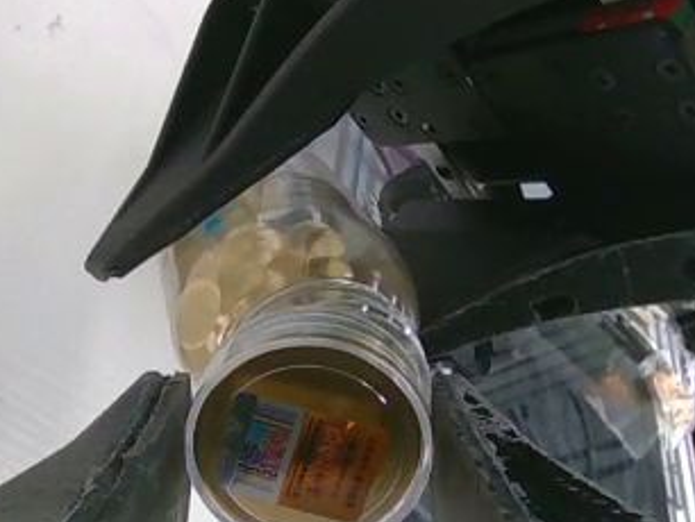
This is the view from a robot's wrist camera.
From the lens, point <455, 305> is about 20.1 centimeters away.
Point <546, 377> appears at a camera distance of 74.2 centimeters.
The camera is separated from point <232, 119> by 18.8 centimeters.
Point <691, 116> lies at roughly 17.1 centimeters from the camera.
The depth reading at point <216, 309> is 17.7 centimeters.
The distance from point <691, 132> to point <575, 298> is 4.4 centimeters.
